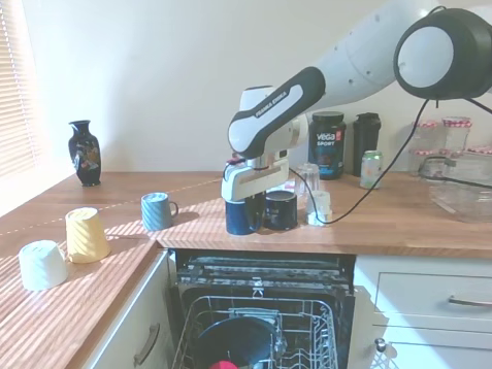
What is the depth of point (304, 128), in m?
0.857
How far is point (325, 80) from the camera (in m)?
0.669
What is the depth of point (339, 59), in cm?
65.4
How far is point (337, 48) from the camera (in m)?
0.660
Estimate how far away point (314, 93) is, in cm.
67.9
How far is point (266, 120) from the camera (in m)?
0.765
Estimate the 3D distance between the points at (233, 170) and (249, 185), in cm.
6.1
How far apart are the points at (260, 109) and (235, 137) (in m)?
0.082
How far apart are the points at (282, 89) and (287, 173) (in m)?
0.357
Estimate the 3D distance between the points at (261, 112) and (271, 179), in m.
0.287
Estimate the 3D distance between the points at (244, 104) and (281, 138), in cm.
13.9
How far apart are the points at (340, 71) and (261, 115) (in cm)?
16.4
